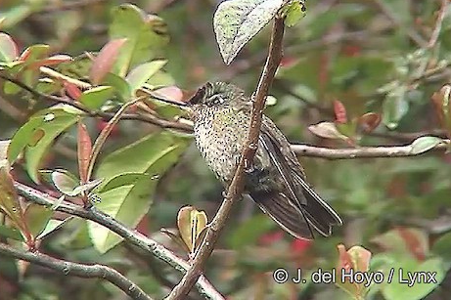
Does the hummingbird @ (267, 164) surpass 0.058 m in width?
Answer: No.
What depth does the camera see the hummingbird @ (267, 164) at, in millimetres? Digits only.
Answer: 591
